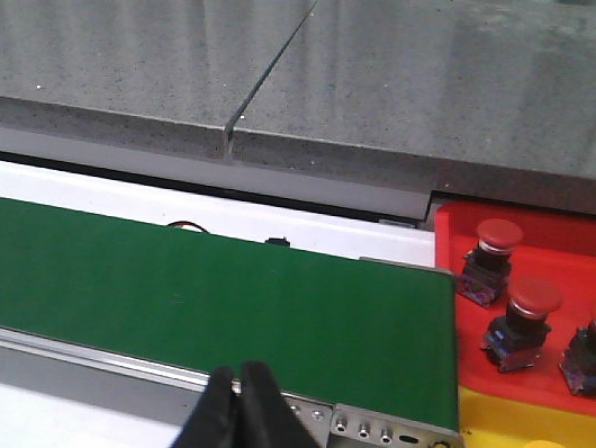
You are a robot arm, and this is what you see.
From the wrist camera, does the red button at (x=534, y=295) show up left or right of the gripper?
=> Looks like right.
remaining TCP advance to the red button at (x=534, y=295)? Roughly is fine.
=> 288 mm.
